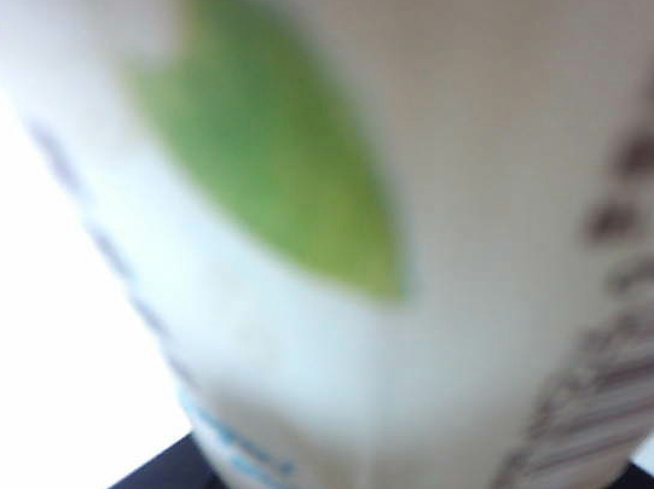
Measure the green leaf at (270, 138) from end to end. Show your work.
Physical size ≈ 2.3 cm
Endpoints: (187, 32), (394, 298)
Size in the image = √((394 - 187)² + (298 - 32)²) = 337 px
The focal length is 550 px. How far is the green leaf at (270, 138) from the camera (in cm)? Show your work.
Depth = focal length · physical size / size in the image = 550 · 2.3 / 337 = 3.8 cm
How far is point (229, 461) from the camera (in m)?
0.079
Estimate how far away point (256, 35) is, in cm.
3.5
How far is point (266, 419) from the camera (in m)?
0.071
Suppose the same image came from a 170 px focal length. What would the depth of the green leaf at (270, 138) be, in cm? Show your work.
Depth = focal length · physical size / size in the image = 170 · 2.3 / 337 = 1.2 cm
